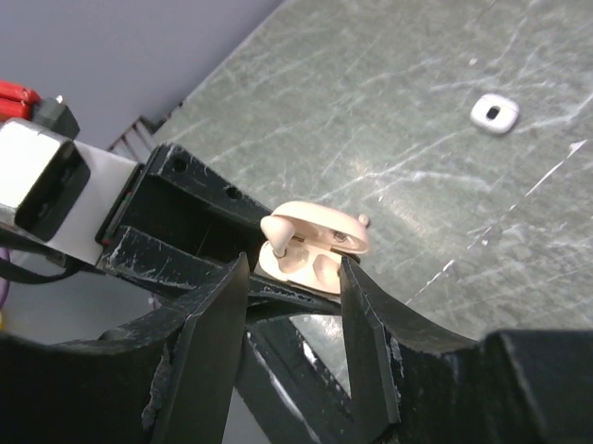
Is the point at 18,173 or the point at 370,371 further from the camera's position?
the point at 18,173

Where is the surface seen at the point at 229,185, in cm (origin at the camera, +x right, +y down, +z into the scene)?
(-3.8, -2.1, 21.2)

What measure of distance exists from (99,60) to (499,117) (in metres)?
0.578

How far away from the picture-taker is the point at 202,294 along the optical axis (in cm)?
10.6

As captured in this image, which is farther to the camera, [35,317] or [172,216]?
[35,317]

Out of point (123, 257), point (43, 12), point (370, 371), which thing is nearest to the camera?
point (370, 371)

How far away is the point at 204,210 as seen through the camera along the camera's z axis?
0.213m

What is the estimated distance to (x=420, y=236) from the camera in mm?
481

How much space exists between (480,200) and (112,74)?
582 millimetres

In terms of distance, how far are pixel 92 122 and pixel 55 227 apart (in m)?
0.543

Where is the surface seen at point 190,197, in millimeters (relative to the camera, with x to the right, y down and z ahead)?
(-58, -13, 204)

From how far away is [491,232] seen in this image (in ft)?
1.489

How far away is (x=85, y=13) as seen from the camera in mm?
510

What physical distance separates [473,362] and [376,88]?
0.566m

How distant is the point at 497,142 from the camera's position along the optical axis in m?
0.476

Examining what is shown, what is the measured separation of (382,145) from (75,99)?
484 millimetres

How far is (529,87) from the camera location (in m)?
0.478

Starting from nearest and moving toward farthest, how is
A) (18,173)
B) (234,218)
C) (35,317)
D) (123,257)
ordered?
(18,173) < (123,257) < (234,218) < (35,317)

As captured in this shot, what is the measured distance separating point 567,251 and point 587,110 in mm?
182

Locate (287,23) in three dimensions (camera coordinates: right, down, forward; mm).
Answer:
(-16, -343, 636)

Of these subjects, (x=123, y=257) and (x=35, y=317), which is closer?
(x=123, y=257)

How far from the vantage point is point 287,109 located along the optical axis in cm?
59.4

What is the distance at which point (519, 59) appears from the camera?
491mm
